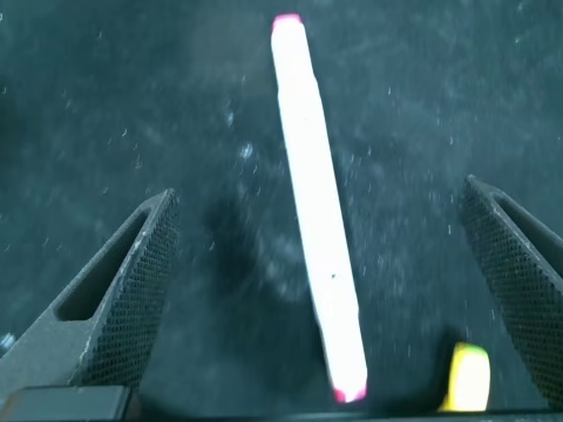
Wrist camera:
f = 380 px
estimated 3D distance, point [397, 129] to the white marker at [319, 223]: 5.8cm
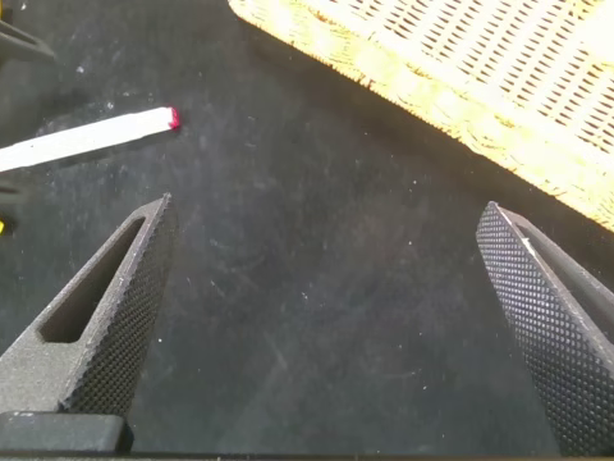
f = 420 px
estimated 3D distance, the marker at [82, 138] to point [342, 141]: 19.0cm
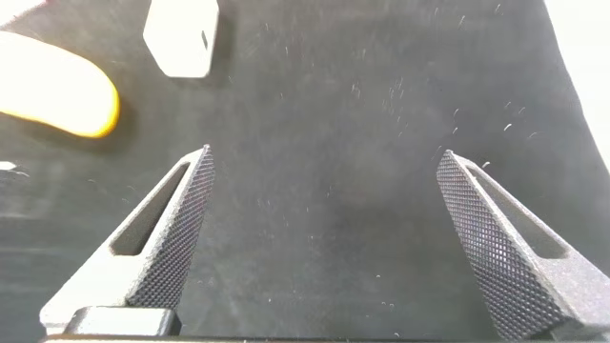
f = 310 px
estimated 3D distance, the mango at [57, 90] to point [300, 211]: 19.7cm
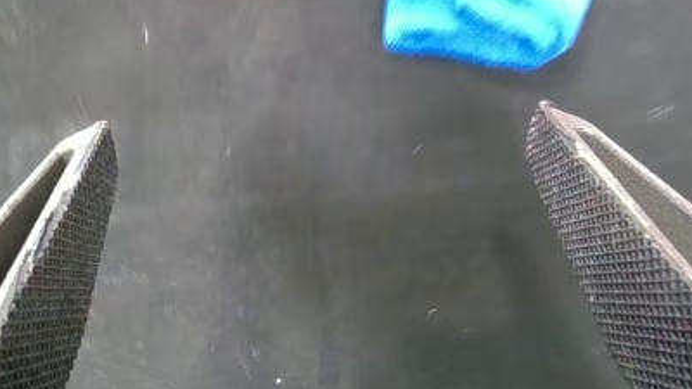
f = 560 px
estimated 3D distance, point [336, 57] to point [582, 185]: 16.5cm
